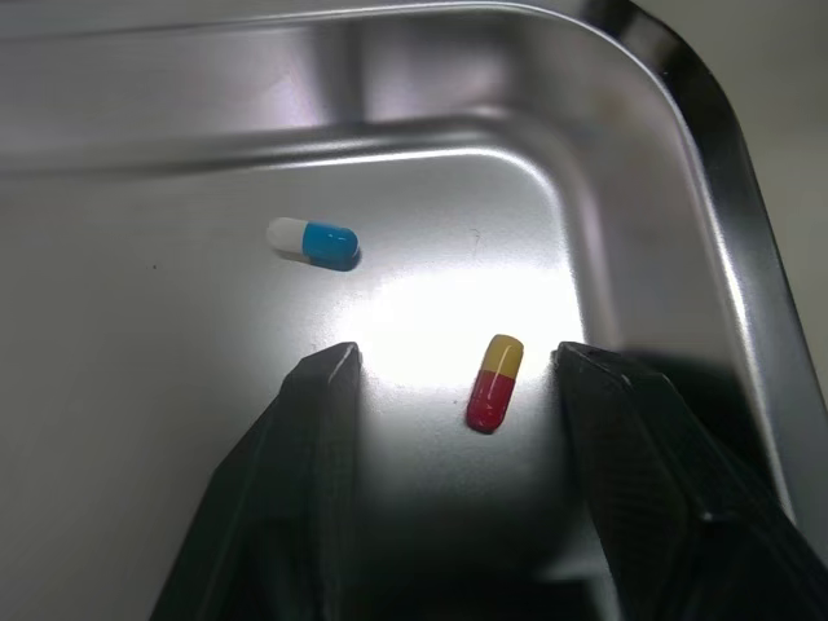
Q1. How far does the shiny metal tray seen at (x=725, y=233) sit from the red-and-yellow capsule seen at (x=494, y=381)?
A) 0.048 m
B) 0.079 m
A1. A

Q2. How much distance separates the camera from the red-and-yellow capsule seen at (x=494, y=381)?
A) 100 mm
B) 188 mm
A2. A

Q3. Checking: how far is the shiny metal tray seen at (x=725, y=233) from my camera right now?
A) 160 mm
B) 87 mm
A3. B

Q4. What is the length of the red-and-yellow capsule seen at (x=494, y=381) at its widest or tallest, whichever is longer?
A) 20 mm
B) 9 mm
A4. A

